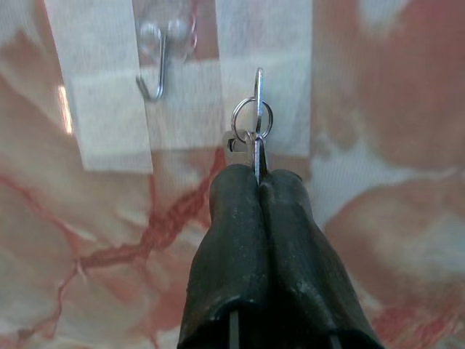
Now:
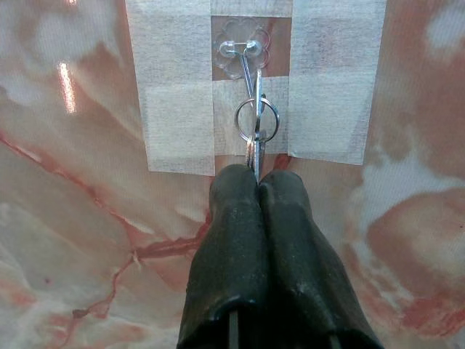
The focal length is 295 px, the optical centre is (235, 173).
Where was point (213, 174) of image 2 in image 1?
[151, 171]
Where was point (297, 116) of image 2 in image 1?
[233, 104]
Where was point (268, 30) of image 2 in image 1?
[192, 10]
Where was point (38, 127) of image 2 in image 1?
out of view
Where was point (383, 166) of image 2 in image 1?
[331, 157]
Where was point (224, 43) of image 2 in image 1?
[148, 26]
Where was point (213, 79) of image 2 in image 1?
[141, 66]
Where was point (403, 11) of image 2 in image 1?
out of view
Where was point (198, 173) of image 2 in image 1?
[136, 170]
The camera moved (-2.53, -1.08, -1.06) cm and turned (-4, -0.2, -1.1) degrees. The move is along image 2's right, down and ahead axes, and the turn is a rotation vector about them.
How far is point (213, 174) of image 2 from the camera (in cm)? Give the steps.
Match in image 1: (151, 171)
Lens distortion: small
Without the rotation = (151, 171) rotated by (4, 0.2, 1.1) degrees = (152, 149)
Disparity in x = 152 − 213 = -61 px
Pixels from centre = 152 − 235 = -83 px
Depth = (focal length × move right − pixels from centre × move ahead) / disparity = (295 × (-2.53) − (-83) × (-1.06)) / (-61) = (-746.35 − 87.98) / (-61) = -834.33 / (-61) = 13.7 cm
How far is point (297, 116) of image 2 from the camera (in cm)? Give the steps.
Match in image 1: (233, 104)
Lens distortion: small
Without the rotation = (233, 104) rotated by (4, 0.2, 1.1) degrees = (236, 82)
Disparity in x = 236 − 297 = -61 px
Pixels from centre = 236 − 235 = 1 px
Depth = (focal length × move right − pixels from centre × move ahead) / disparity = (295 × (-2.53) − 1 × (-1.06)) / (-61) = (-746.35 − (-1.06)) / (-61) = -745.29 / (-61) = 12.2 cm
